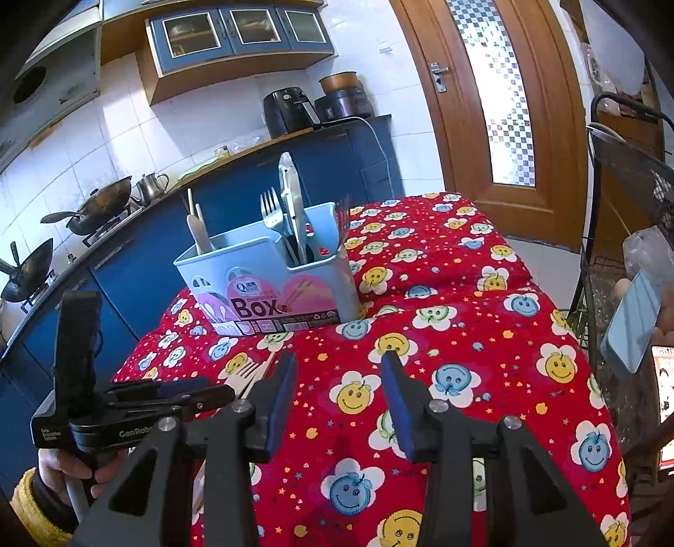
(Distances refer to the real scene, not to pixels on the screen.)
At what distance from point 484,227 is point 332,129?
39.45 inches

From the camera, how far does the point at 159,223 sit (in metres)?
0.638

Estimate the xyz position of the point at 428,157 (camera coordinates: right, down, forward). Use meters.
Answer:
(0.534, -0.799, 1.311)

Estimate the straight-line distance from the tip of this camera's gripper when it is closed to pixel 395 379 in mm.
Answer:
40

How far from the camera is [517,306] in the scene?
0.193 meters

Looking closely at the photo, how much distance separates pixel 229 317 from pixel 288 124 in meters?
1.170

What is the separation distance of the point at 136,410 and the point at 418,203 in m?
0.501

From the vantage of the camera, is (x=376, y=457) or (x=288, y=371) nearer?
(x=288, y=371)

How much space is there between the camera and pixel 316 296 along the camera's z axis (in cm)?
24.6

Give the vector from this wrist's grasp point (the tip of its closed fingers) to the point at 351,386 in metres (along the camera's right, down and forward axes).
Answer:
(0.009, 0.036, 0.062)

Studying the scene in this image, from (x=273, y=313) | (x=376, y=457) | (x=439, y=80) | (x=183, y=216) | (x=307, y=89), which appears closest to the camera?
(x=376, y=457)

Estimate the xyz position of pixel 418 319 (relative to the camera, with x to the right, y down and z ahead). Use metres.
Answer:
(0.072, 0.024, 0.222)

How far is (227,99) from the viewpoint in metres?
1.053

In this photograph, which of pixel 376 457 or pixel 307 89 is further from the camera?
pixel 307 89

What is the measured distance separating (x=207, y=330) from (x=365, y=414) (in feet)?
0.947

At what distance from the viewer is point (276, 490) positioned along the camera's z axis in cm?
13.4

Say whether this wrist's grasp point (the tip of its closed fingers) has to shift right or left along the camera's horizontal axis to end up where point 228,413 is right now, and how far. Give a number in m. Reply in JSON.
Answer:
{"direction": "left", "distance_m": 0.036}

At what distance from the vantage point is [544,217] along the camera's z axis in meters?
1.018

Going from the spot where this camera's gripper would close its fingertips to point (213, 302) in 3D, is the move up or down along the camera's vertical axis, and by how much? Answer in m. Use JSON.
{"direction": "up", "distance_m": 0.025}

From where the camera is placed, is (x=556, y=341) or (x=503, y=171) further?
(x=503, y=171)

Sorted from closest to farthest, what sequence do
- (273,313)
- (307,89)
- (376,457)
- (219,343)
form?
(376,457), (273,313), (219,343), (307,89)

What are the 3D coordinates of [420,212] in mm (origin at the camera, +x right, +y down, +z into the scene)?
(144, -140, 421)

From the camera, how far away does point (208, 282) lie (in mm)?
255

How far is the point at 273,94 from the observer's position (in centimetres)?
99.1

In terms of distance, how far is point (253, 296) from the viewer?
0.828ft

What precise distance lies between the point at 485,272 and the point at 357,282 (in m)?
0.151

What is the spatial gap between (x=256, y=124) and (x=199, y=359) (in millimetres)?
1463
